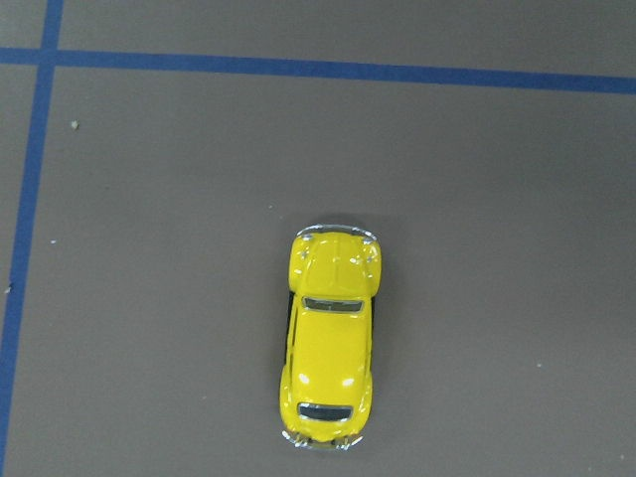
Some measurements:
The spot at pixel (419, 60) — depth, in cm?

27.3 cm

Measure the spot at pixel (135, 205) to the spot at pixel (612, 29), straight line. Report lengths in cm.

30.1 cm

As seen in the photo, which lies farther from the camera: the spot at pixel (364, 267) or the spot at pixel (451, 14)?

the spot at pixel (451, 14)

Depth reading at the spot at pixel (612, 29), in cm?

27.4 cm

